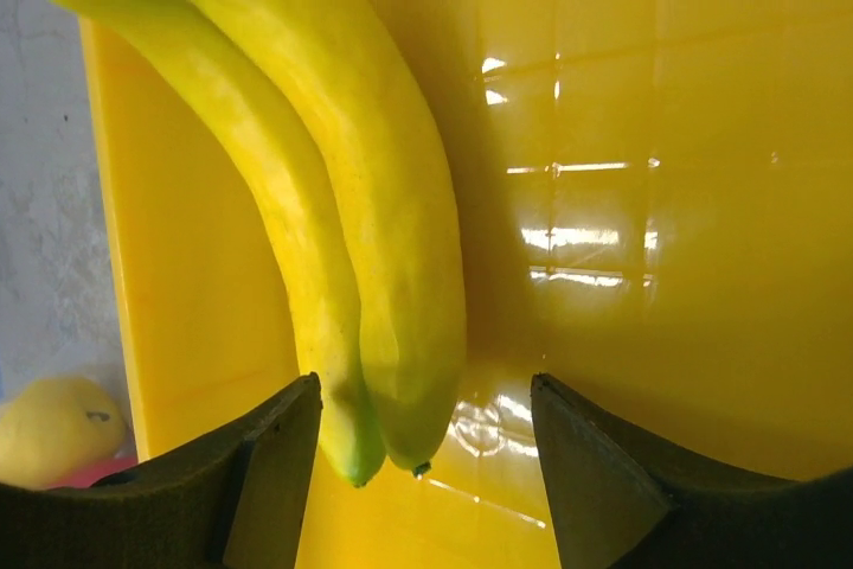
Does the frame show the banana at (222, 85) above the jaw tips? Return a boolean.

true

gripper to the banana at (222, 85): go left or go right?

left

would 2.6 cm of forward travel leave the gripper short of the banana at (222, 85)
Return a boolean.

true

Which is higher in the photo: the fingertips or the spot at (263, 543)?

the fingertips

